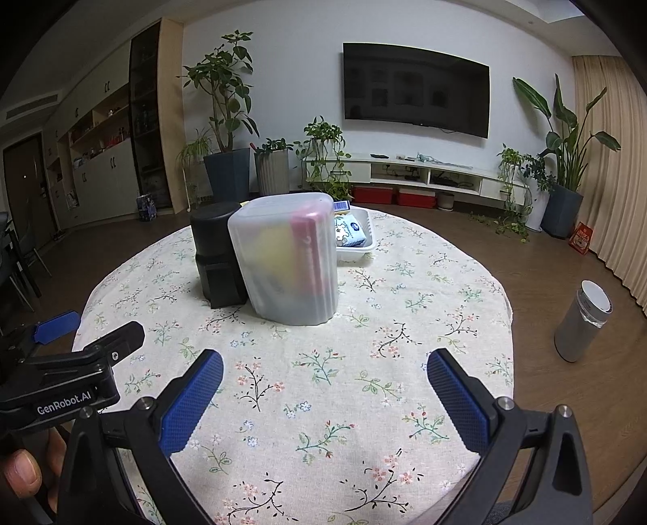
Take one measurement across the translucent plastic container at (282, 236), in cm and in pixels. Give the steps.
Actual span ~ 9.9 cm
Edge pixels: (239, 264), (336, 256)
Span in pixels = sqrt((336 - 239)**2 + (264 - 256)**2) = 97 px
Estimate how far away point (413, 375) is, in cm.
21.0
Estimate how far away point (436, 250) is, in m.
0.410
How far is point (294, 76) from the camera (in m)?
1.613
